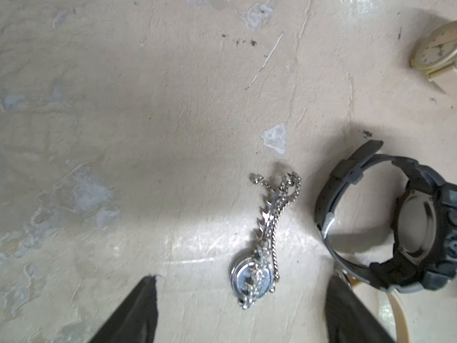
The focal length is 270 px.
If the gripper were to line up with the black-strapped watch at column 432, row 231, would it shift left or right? Right, no doubt.
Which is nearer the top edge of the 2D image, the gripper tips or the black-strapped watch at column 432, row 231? The black-strapped watch at column 432, row 231 is closer to the top edge than the gripper tips.
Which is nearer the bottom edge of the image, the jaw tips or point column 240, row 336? Point column 240, row 336 is nearer the bottom of the image than the jaw tips.
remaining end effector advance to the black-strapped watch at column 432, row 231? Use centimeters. Still 5 centimeters.
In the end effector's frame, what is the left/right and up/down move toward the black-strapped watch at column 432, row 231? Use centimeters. It's 10 centimeters to the right and 2 centimeters down in the gripper's frame.
